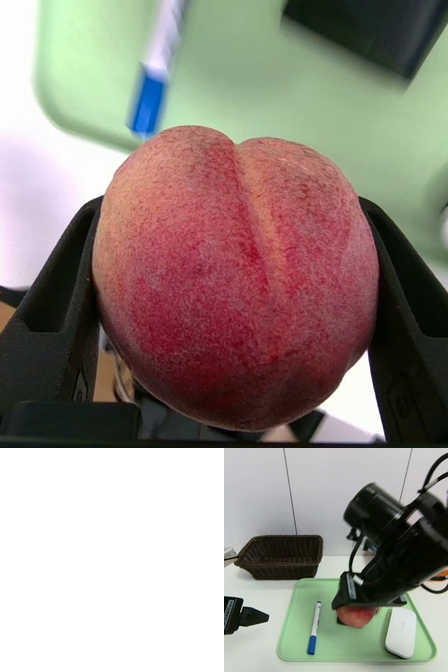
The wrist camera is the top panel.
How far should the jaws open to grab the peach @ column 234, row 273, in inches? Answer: Approx. 2.4 inches
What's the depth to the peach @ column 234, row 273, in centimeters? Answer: Approx. 7.3 centimeters
